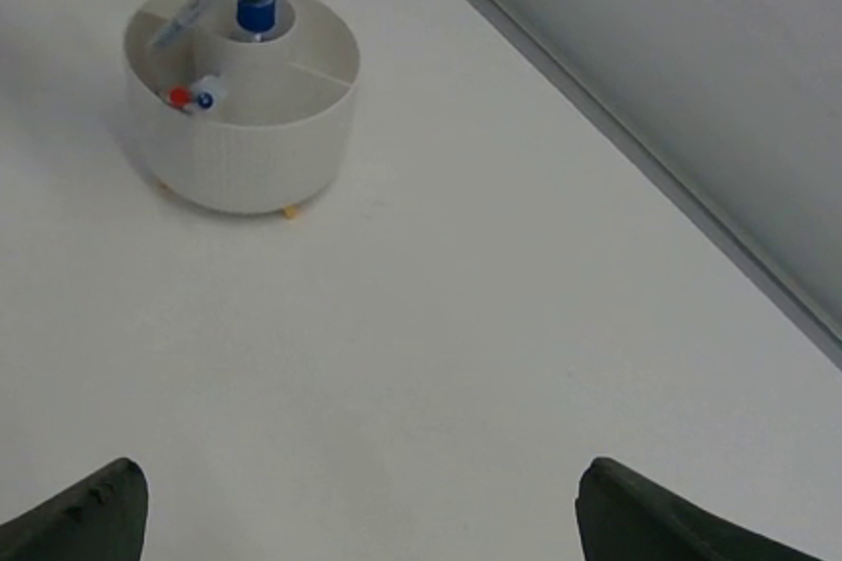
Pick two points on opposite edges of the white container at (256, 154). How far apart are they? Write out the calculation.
Real size ≈ 13.7 cm
Opposite edges: (129, 100), (353, 100)
Size in pixels = 353 − 129 = 224 px
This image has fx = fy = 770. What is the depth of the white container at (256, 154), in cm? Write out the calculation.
Distance = focal length × real size ÷ size in pixels = 770 × 13.7 ÷ 224 = 47.1 cm
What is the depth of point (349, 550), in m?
0.414
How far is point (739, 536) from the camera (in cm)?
10.1
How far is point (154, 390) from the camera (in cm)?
44.5
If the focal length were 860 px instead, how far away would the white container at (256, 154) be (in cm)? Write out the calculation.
Distance = focal length × real size ÷ size in pixels = 860 × 13.7 ÷ 224 = 52.6 cm
